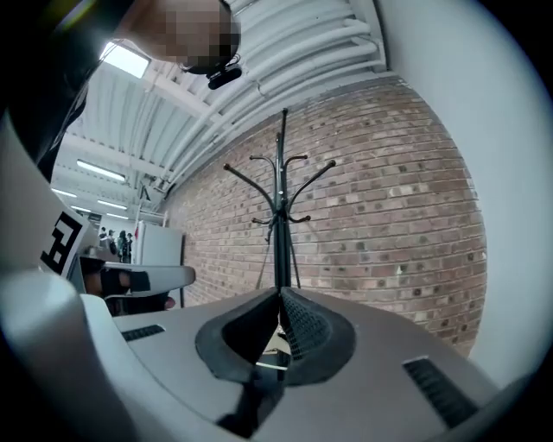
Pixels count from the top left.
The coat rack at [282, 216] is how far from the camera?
About 37.7 centimeters.
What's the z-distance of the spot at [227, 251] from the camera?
About 101.4 centimeters.
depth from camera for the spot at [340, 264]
About 57.0 centimeters.
